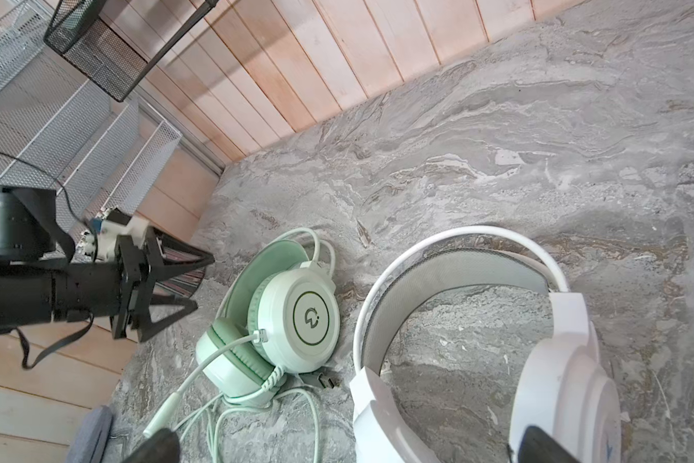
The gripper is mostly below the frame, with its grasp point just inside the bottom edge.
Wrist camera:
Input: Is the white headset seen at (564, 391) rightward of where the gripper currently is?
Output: yep
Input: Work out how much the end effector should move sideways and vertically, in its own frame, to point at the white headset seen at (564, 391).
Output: 10.7 cm right, then 4.6 cm down
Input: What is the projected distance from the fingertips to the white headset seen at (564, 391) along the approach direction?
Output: about 5.7 cm
